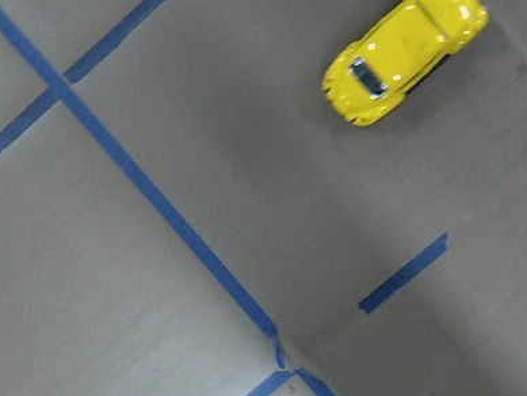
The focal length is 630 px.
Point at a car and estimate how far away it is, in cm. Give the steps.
Location: (407, 46)
Opposite edges: (378, 22), (427, 74)
Size in the image = √((427 − 378)² + (74 − 22)²) = 71 px
True size ≈ 4.4 cm
Depth = focal length × true size / size in the image = 630 × 4.4 / 71 = 39.0 cm
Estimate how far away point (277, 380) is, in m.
0.431
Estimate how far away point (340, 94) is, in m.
0.390
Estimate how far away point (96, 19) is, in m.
0.402
